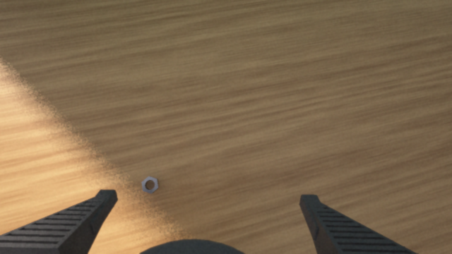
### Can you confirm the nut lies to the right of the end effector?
no

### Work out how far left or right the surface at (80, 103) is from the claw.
126 millimeters left

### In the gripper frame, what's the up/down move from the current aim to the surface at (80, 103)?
28 millimeters up

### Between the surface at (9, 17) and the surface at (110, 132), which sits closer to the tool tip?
the surface at (110, 132)

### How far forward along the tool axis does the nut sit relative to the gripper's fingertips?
48 millimeters

